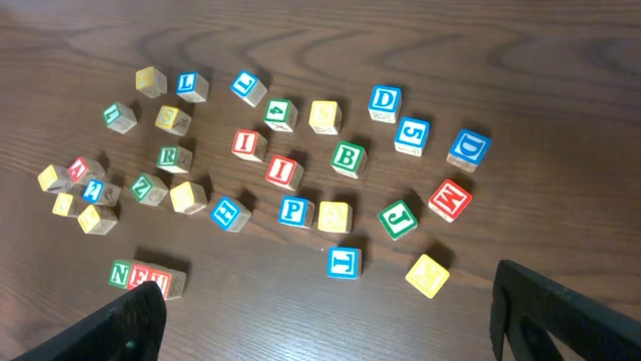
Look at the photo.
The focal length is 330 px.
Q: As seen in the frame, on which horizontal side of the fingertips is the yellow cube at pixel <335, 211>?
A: right
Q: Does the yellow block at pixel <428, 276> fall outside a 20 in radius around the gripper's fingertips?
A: nope
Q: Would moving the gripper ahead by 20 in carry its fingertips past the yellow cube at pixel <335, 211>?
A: yep
